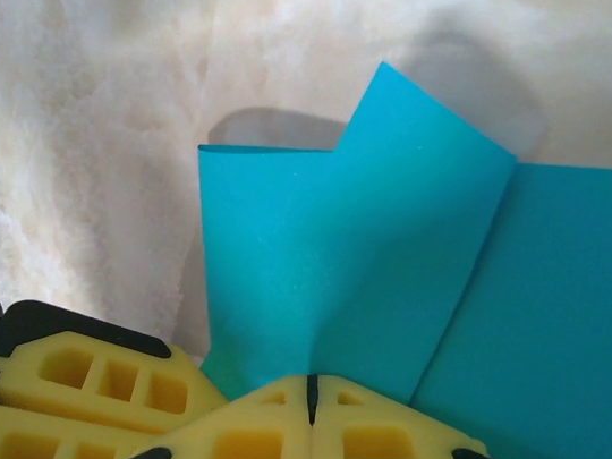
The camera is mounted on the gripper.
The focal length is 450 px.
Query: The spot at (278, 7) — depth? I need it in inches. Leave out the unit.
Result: 3.4
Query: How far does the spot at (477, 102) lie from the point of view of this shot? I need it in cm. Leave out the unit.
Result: 6.3
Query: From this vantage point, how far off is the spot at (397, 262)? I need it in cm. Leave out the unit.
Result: 7.5
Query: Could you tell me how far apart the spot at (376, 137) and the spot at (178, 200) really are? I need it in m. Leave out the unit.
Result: 0.066
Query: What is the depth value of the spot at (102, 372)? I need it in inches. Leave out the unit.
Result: 4.1
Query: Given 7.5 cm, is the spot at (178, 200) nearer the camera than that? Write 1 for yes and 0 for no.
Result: 0
